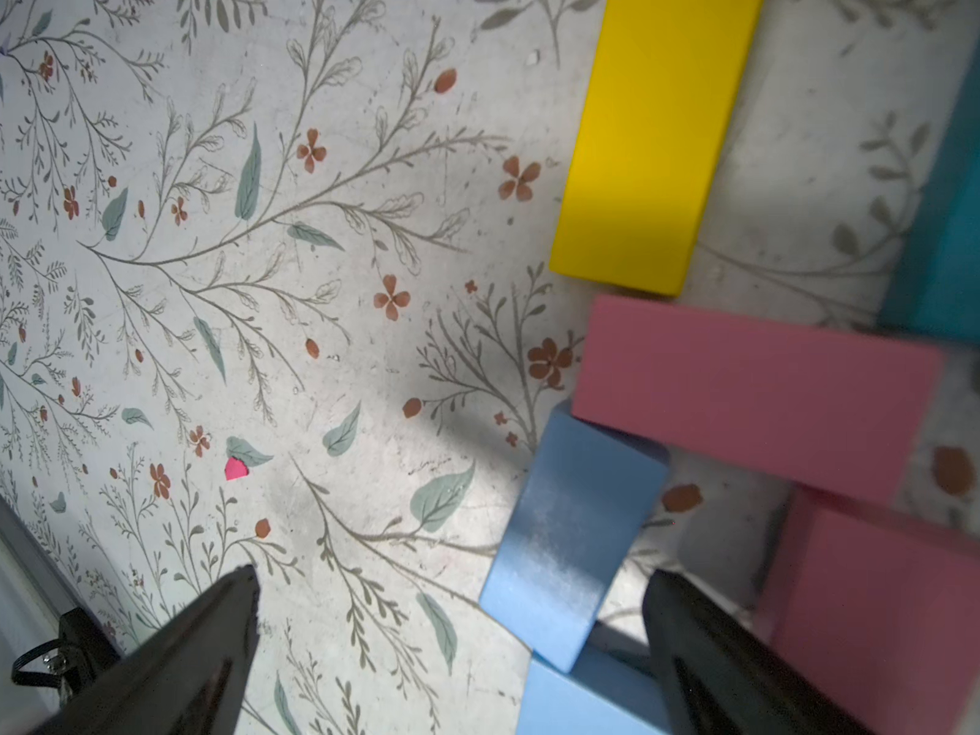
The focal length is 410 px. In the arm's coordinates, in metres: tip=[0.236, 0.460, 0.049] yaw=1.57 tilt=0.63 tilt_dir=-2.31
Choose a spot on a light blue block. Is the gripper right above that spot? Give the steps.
Light blue block: at (574, 541)
Spot straight below the gripper: (498, 550)
Error right in the picture ≈ 0.021 m
Error up in the picture ≈ 0.007 m
Picture right, in the arm's axes = (cos(yaw), sin(yaw)) = (cos(1.57), sin(1.57)) = (0.001, 1.000)
Picture up, in the arm's axes = (-sin(yaw), cos(yaw)) = (-1.000, 0.001)
Move = error right · picture right + error up · picture up = 0.021 · (0.001, 1.000) + 0.007 · (-1.000, 0.001) = (-0.007, 0.021) m
Target = tip + move = (0.236, 0.460) + (-0.007, 0.021) = (0.229, 0.481) m
Distance to move = √((-0.007)² + 0.021²) = 0.022 m
Lined up (within 0.02 m)? 0.022 ≥ 0.02, so no
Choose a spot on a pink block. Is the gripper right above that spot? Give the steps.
Pink block: at (753, 387)
Spot straight below the gripper: (498, 550)
Error right in the picture ≈ 0.057 m
Error up in the picture ≈ 0.047 m
Picture right, in the arm's axes = (cos(yaw), sin(yaw)) = (cos(1.57), sin(1.57)) = (0.001, 1.000)
Picture up, in the arm's axes = (-sin(yaw), cos(yaw)) = (-1.000, 0.001)
Move = error right · picture right + error up · picture up = 0.057 · (0.001, 1.000) + 0.047 · (-1.000, 0.001) = (-0.047, 0.057) m
Target = tip + move = (0.236, 0.460) + (-0.047, 0.057) = (0.189, 0.517) m
Distance to move = √((-0.047)² + 0.057²) = 0.074 m
Lined up (within 0.02 m)? 0.074 ≥ 0.02, so no
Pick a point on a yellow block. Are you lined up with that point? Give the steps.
Yellow block: at (650, 146)
Spot straight below the gripper: (498, 550)
Error right in the picture ≈ 0.036 m
Error up in the picture ≈ 0.094 m
Picture right, in the arm's axes = (cos(yaw), sin(yaw)) = (cos(1.57), sin(1.57)) = (0.001, 1.000)
Picture up, in the arm's axes = (-sin(yaw), cos(yaw)) = (-1.000, 0.001)
Move = error right · picture right + error up · picture up = 0.036 · (0.001, 1.000) + 0.094 · (-1.000, 0.001) = (-0.094, 0.036) m
Target = tip + move = (0.236, 0.460) + (-0.094, 0.036) = (0.142, 0.496) m
Distance to move = √((-0.094)² + 0.036²) = 0.101 m
Lined up (within 0.02 m)? 0.101 ≥ 0.02, so no
